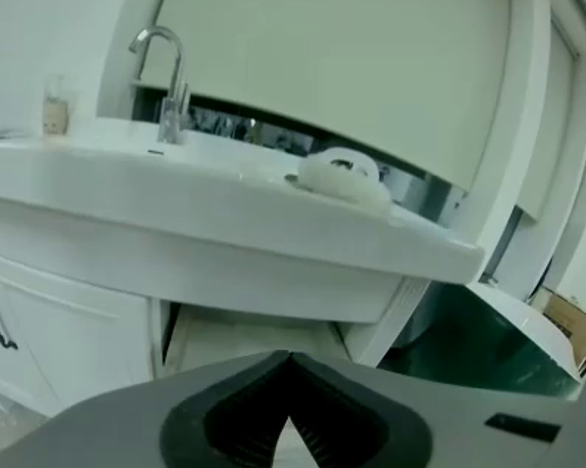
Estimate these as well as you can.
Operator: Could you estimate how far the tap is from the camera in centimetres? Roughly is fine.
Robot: 43 cm
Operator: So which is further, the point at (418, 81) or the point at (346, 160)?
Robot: the point at (418, 81)
